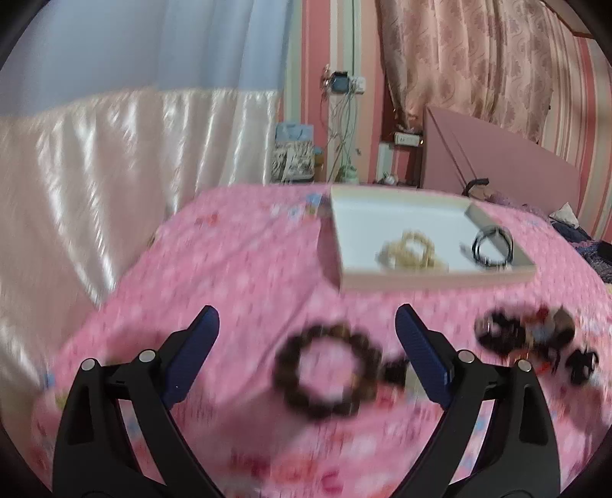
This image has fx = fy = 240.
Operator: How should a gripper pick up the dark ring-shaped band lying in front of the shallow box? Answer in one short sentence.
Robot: Close the fingers gently on one side of the ring and lift it straight up.
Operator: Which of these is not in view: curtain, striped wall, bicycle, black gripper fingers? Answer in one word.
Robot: Bicycle
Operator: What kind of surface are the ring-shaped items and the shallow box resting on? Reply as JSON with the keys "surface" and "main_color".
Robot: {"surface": "bed", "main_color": "pink"}
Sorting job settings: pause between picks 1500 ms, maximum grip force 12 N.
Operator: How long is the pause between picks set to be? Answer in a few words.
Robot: 1500 ms
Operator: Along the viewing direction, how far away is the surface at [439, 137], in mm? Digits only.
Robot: 1033
